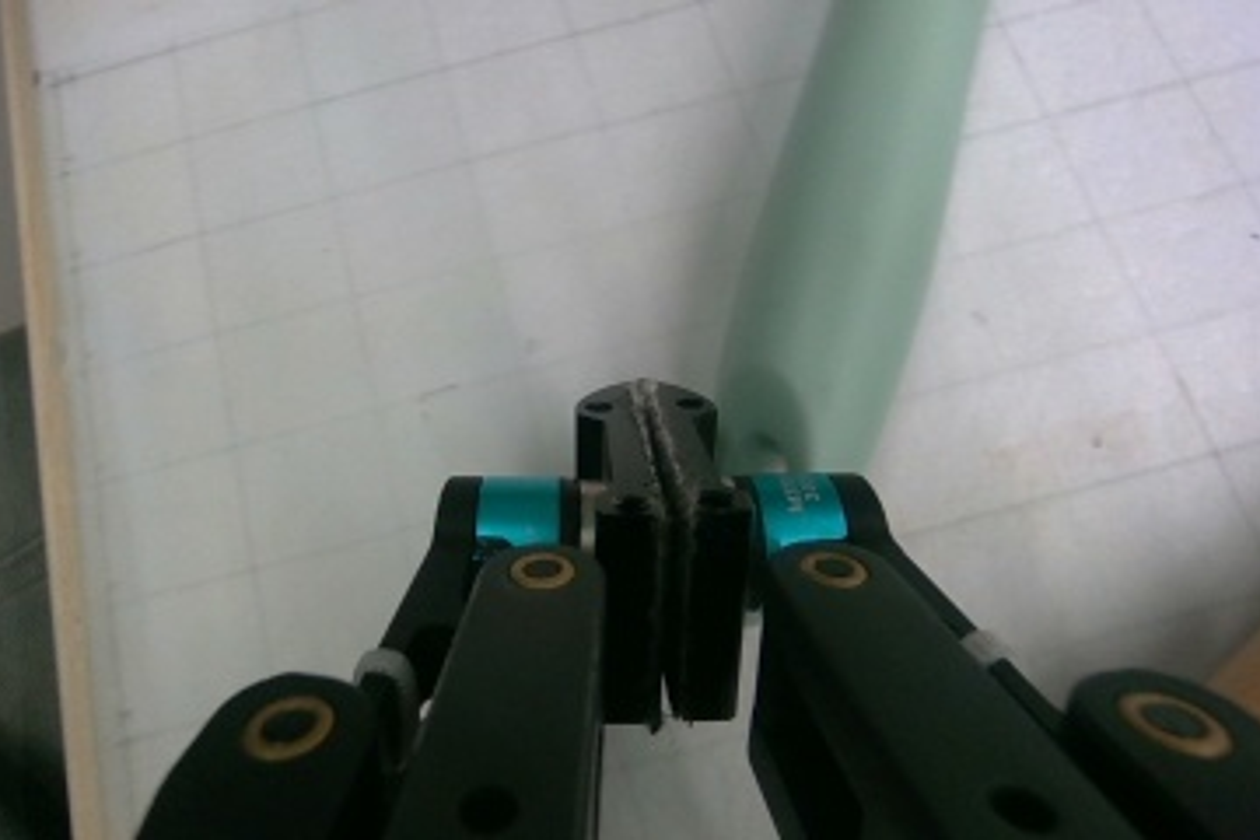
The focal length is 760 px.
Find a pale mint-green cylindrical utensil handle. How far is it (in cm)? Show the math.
Position in the image: (848, 229)
Endpoints: (764, 207), (931, 258)
Size in pixels = sqrt((931 - 764)^2 + (258 - 207)^2) = 175 px
Actual size: about 2.8 cm
Depth = focal length * actual size / size in pixels = 760 * 2.8 / 175 = 12.2 cm
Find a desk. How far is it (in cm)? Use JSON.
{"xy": [43, 351], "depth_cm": 12.9}
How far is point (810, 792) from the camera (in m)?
0.066
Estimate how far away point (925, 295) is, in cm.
12.0
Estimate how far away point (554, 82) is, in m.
0.134
